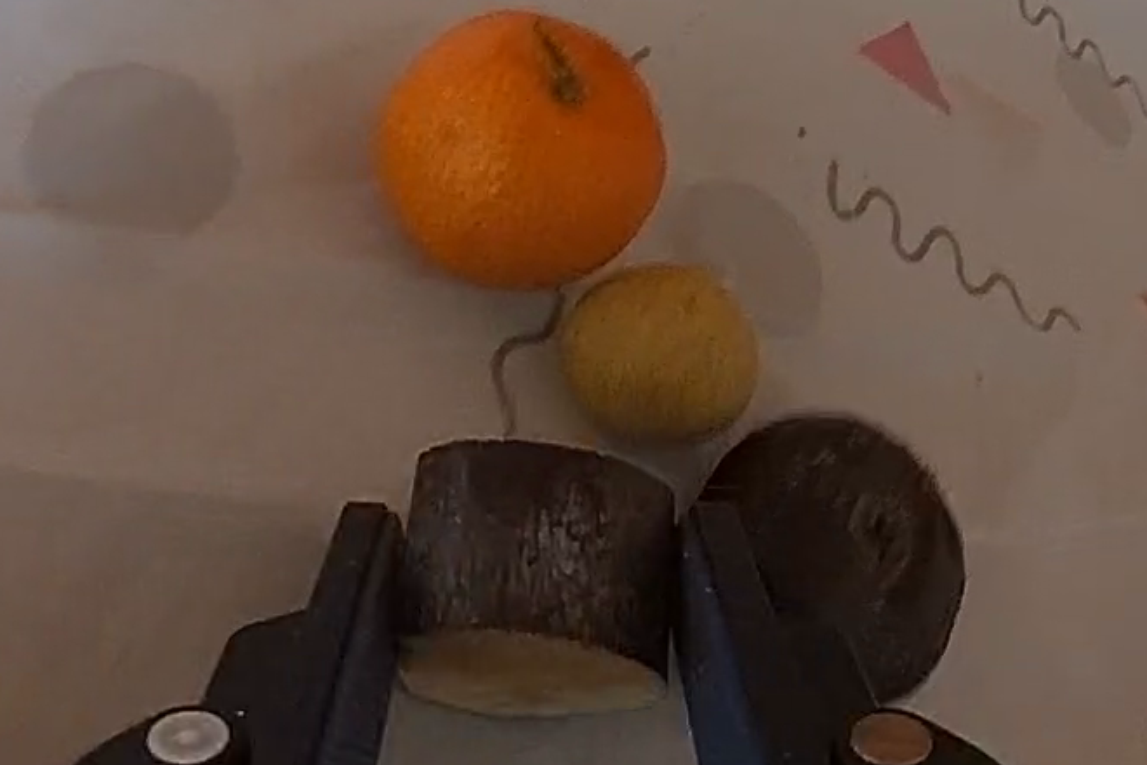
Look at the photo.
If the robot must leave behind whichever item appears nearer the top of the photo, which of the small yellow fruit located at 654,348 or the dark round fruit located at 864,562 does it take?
the dark round fruit
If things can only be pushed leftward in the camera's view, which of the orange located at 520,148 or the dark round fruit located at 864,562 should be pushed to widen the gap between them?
the orange
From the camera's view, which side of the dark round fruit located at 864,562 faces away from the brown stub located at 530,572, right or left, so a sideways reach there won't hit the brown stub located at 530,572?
right
